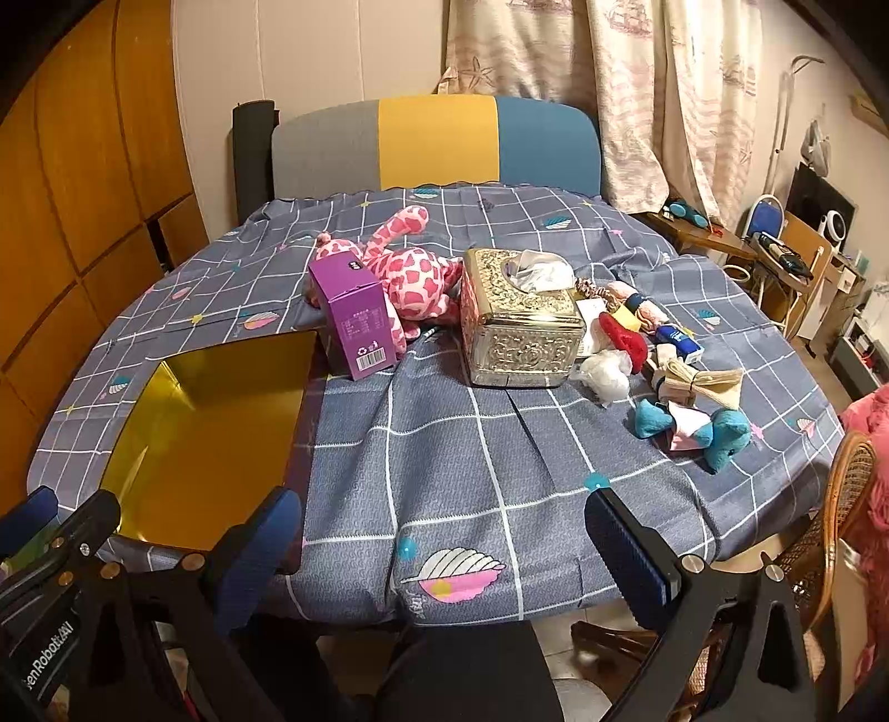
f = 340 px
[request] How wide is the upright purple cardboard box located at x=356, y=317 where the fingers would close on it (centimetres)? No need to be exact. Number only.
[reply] 7
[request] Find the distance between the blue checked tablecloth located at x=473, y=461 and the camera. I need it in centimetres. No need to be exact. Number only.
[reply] 32
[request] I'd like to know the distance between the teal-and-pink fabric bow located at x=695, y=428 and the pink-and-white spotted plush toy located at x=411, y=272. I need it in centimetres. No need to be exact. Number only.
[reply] 37
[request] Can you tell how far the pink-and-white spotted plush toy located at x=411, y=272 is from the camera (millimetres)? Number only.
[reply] 378
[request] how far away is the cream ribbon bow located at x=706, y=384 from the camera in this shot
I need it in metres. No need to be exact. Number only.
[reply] 0.30
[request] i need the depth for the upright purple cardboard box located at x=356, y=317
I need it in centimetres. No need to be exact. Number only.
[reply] 34
